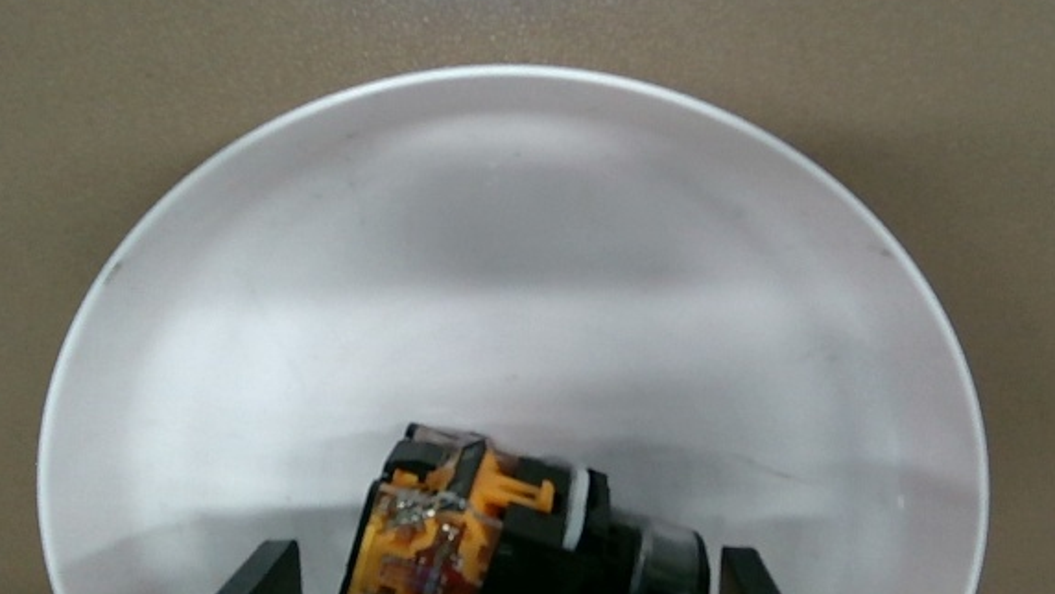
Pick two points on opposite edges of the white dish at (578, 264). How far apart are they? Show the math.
True size ≈ 17.0 cm
Edges: (46, 407), (974, 401)
Size in the image = √((974 − 46)² + (407 − 401)²) = 928 px
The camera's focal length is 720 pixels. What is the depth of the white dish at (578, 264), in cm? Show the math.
Distance = focal length × true size / size in the image = 720 × 17.0 / 928 = 13.2 cm
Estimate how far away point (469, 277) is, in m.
0.145
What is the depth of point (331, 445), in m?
0.155
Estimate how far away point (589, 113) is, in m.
0.127
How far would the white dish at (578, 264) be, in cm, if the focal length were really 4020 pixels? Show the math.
Distance = focal length × true size / size in the image = 4020 × 17.0 / 928 = 73.6 cm
